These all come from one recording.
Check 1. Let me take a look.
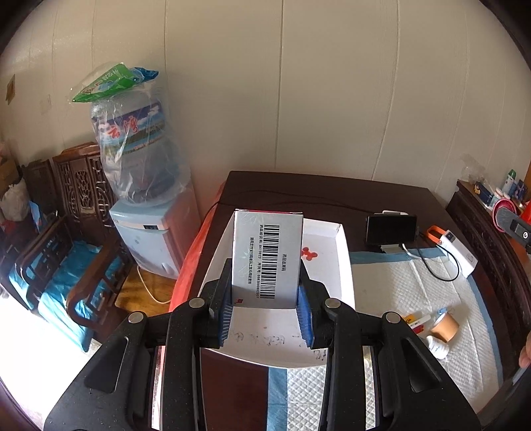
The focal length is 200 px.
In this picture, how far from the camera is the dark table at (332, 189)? 62.0 cm
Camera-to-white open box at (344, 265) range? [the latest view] 36.7 cm
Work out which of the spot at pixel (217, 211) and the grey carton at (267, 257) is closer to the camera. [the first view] the grey carton at (267, 257)
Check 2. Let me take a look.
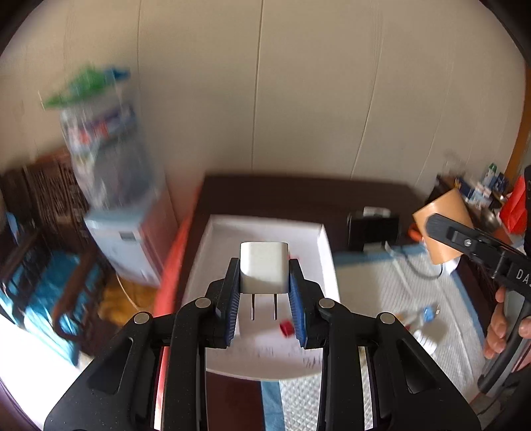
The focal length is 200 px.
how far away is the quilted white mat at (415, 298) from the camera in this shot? 33.3 cm
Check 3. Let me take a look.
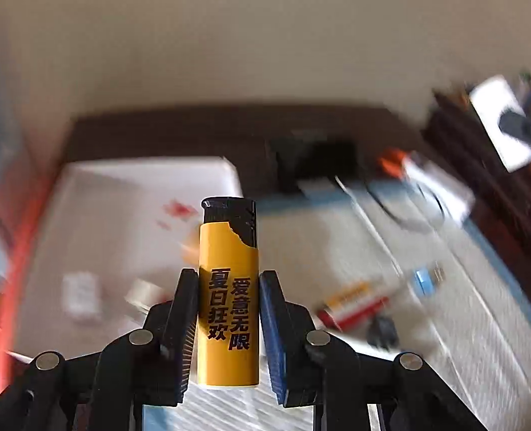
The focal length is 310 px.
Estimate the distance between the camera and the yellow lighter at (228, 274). 11.3 cm
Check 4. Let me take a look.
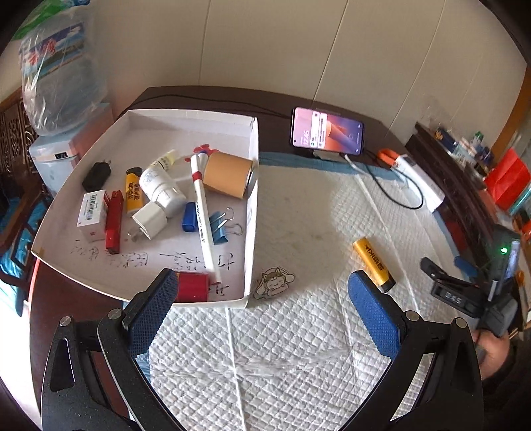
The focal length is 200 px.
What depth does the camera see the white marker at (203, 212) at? 20.1 cm
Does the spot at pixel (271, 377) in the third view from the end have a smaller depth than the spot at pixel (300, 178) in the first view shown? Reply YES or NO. YES
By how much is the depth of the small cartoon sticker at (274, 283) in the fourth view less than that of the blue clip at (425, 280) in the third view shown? 18.9 cm
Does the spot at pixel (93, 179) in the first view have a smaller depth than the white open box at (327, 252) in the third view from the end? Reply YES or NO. NO
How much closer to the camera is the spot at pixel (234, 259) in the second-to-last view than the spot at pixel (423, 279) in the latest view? 11.3 cm
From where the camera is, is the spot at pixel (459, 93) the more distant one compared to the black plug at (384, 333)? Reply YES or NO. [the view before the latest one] YES
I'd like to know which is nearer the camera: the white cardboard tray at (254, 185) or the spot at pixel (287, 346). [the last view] the spot at pixel (287, 346)
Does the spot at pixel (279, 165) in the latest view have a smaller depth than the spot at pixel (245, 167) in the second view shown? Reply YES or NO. YES
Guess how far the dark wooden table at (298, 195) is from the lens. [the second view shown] 58.6 cm
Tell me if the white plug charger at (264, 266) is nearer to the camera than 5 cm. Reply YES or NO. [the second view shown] NO
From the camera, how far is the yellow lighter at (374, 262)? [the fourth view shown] 21.9 cm
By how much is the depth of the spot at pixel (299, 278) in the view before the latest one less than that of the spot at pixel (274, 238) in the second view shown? 8.8 cm
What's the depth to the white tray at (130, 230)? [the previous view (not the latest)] 37.7 cm
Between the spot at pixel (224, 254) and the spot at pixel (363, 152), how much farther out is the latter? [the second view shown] 25.9 cm
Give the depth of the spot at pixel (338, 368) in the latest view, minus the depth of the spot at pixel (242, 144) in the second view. -49.6 cm
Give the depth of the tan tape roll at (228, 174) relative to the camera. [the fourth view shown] 20.8 cm
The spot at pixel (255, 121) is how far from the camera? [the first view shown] 61.9 cm
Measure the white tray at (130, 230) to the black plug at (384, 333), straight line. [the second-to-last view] 33.0 cm
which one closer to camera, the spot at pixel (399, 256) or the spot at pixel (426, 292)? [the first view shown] the spot at pixel (426, 292)
